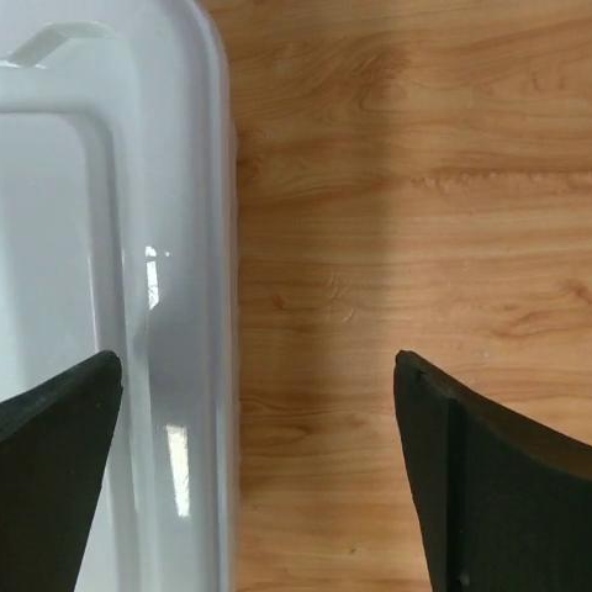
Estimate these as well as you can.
the white lid at x=22, y=117 offset left or right of the gripper (centimetres; positive means left): 6.2
fingers to the white lid at x=22, y=117 forward along the approach axis (centimetres): 4.5
